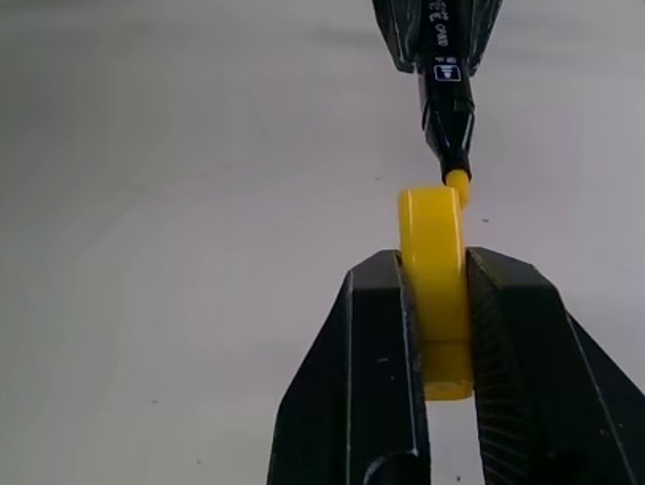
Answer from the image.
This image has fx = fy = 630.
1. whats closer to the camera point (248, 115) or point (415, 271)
Point (415, 271).
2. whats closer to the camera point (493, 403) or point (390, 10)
Point (493, 403).
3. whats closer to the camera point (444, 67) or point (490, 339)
Point (490, 339).
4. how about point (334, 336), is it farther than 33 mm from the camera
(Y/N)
Y.
